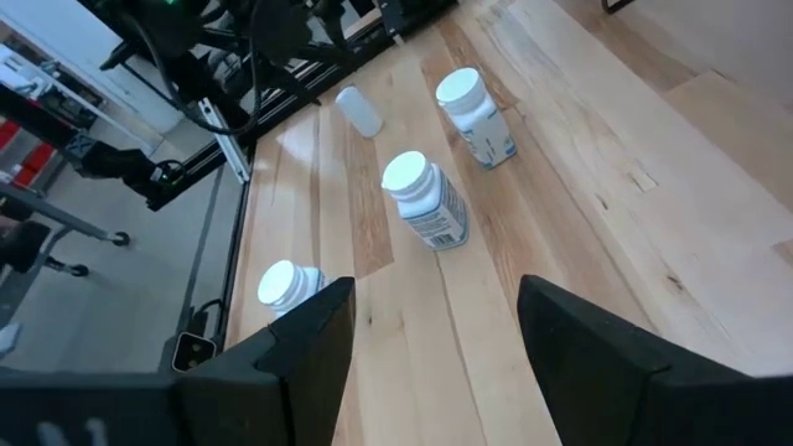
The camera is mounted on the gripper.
Q: Is the small white-capped bottle at 290,283 close enough for the gripper's fingertips, given they can travel 0.1 metres at most?
A: No.
Q: Does forward motion of 0.46 metres put the gripper's fingertips on the far side of the point level with the chunky white bottle at 464,98?
A: Yes.
Q: is the robot hand on the right or left of the chunky white bottle at 464,98 in this shot?
A: Left.
Q: vertically in the picture, does the chunky white bottle at 464,98 go down or up to reach the small white-capped bottle at 290,283?
A: Down.
